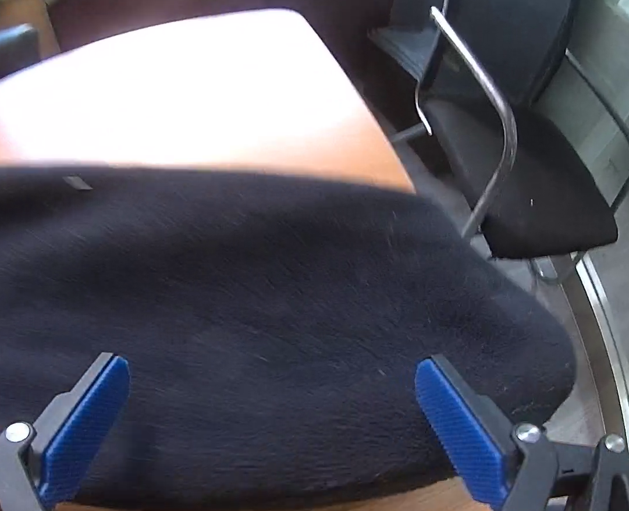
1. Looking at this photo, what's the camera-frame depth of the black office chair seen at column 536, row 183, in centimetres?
From the lens, the black office chair seen at column 536, row 183 is about 68.7 cm away.
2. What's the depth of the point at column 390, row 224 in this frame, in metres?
Looking through the camera, the point at column 390, row 224 is about 0.169 m away.
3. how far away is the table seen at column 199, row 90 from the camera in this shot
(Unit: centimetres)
Seen from the camera, the table seen at column 199, row 90 lies at a depth of 22.2 cm.
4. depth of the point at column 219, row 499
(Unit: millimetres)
The depth of the point at column 219, row 499 is 96 mm.
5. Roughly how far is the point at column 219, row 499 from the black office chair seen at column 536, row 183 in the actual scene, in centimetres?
The point at column 219, row 499 and the black office chair seen at column 536, row 183 sit about 83.6 cm from each other.
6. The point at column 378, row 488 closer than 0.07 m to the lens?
nope
